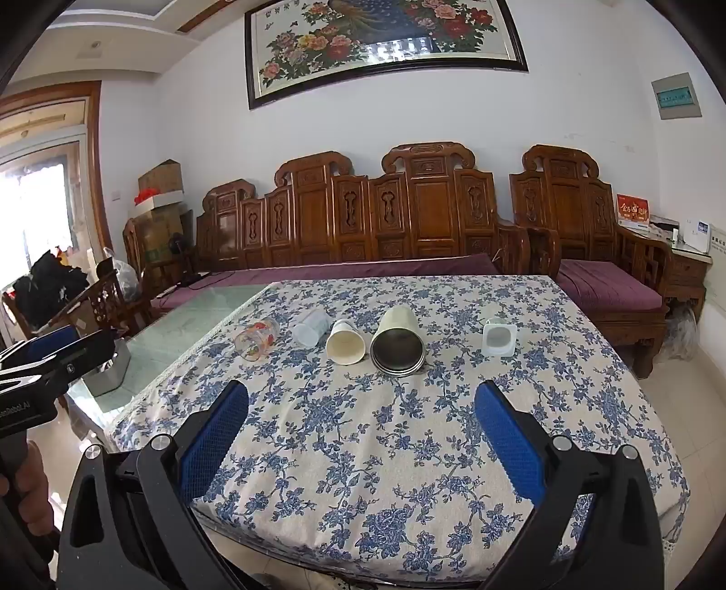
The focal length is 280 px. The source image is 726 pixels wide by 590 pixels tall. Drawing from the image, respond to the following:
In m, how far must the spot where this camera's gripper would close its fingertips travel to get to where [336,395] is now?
0.328

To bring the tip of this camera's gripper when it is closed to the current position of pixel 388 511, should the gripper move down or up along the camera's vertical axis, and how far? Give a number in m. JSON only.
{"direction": "down", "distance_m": 0.186}

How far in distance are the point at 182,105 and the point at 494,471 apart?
289.3 centimetres

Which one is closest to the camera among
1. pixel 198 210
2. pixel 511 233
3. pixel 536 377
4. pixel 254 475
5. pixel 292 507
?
pixel 292 507

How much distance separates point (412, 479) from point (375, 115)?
1.709 m

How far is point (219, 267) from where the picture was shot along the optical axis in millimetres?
1895

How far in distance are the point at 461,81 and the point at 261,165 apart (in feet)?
4.601

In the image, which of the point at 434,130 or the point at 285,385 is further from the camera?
the point at 434,130

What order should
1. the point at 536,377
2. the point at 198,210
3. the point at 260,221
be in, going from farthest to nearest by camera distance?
1. the point at 198,210
2. the point at 260,221
3. the point at 536,377

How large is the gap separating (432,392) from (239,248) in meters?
1.794

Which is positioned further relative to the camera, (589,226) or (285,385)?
(589,226)

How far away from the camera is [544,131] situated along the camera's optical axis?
1.116m

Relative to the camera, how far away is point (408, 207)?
57.49 inches

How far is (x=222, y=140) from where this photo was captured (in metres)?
1.643

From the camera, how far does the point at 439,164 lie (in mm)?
1356

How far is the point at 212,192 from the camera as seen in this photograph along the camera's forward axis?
179.3 centimetres

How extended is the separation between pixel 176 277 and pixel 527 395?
2125 mm

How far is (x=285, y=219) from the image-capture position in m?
1.681

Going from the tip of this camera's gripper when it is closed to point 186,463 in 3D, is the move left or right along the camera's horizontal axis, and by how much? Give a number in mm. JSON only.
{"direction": "left", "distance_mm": 53}

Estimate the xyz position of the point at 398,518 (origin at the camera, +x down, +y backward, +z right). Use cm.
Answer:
(22.7, -23.2, 4.0)

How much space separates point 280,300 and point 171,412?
0.512m

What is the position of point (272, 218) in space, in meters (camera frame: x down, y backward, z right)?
(-0.574, -1.708, -0.586)

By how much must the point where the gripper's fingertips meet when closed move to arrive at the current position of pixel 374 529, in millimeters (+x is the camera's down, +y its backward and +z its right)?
(197, -94, 12)

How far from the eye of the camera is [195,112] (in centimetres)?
158.0

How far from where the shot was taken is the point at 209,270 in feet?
6.286

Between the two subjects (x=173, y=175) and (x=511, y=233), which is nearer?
(x=511, y=233)

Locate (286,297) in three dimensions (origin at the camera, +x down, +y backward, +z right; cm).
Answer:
(-2.9, -86.9, -23.8)
